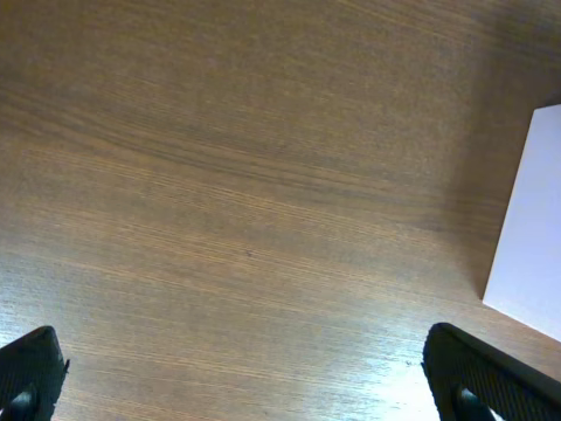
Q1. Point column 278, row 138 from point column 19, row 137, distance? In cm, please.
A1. Roughly 21.9 cm.

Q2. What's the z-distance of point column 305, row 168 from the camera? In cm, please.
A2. Close to 34.2 cm.

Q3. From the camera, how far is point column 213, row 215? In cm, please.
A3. Its depth is about 33.3 cm.

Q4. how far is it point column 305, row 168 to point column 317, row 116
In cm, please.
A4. It's about 4.7 cm.

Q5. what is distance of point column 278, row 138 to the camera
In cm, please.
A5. Somewhere near 33.6 cm.

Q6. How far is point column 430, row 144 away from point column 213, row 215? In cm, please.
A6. Around 20.9 cm.

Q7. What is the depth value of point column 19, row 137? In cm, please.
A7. 29.8 cm from the camera.

